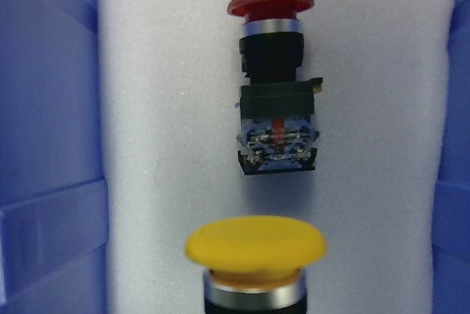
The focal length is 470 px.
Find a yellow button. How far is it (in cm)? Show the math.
Pixel: (265, 248)
Edge pixels: (185, 248), (325, 248)
Apparent span = 325 - 185 = 140 px
Physical span ~ 4.6 cm
Distance = focal length * physical span / apparent span = 470 * 4.6 / 140 = 15.4 cm
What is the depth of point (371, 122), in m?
0.236
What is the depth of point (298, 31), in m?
0.206
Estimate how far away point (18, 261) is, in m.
0.155
